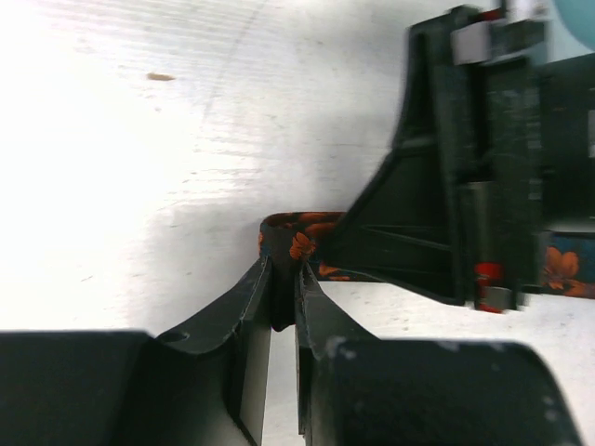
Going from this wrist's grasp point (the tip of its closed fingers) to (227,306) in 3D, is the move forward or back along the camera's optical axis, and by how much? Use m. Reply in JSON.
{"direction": "back", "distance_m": 0.055}

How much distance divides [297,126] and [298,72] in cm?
3.0

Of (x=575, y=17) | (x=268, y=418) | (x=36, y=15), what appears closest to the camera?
(x=36, y=15)

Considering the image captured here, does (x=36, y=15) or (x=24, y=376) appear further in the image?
(x=36, y=15)

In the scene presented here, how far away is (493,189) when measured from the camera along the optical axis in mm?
109

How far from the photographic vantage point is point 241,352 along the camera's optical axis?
0.250ft

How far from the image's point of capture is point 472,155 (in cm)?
11.5

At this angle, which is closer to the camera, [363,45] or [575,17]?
[363,45]

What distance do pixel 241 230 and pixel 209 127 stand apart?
0.058 meters

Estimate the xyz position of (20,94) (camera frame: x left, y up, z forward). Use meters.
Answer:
(0.130, 0.063, 0.171)

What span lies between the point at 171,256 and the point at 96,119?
0.256ft

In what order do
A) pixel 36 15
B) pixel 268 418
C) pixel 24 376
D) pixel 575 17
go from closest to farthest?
1. pixel 24 376
2. pixel 36 15
3. pixel 268 418
4. pixel 575 17

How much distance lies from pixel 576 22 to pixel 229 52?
0.765 ft

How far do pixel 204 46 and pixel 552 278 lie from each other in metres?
0.257

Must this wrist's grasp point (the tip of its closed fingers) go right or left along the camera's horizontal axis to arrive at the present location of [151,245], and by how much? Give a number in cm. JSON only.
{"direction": "left", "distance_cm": 7.0}

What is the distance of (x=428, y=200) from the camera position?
0.143 metres

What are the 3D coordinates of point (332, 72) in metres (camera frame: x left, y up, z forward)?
(-0.021, 0.090, 0.211)

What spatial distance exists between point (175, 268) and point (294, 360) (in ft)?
0.285

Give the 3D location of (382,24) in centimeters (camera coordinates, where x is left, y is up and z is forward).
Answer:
(-5.2, 12.2, 21.8)

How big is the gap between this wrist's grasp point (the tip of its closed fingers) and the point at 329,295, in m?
0.077

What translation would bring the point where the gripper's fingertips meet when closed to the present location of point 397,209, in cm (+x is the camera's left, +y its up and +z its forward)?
(-4.8, 2.4, 0.4)

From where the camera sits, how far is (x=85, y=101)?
0.586 feet

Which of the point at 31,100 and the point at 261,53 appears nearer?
the point at 31,100

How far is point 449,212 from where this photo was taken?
124 mm

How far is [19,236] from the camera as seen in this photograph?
174 millimetres

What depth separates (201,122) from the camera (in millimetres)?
194

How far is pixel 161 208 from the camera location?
19.1 centimetres
